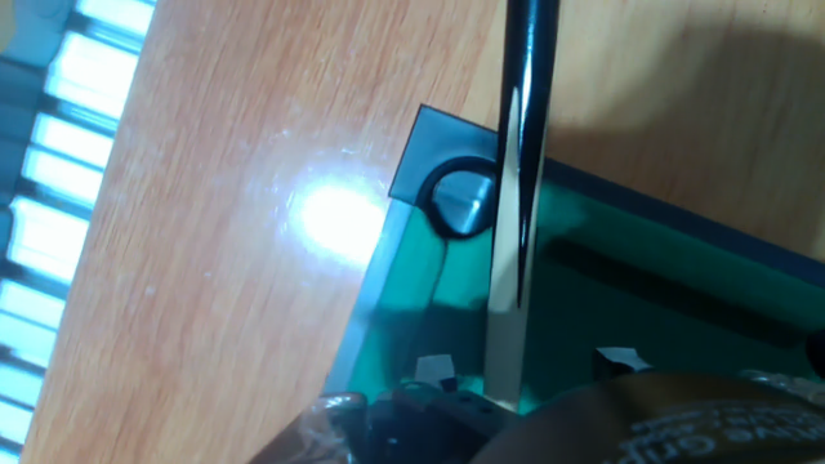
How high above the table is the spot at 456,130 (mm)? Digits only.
75
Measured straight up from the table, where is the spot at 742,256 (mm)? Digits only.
73
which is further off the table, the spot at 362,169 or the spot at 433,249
spot at 433,249
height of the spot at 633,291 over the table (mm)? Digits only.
55
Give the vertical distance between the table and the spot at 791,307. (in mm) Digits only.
70
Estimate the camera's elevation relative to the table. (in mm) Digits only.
304
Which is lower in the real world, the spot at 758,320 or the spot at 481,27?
spot at 481,27
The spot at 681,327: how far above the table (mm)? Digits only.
55
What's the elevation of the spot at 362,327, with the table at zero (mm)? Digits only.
72
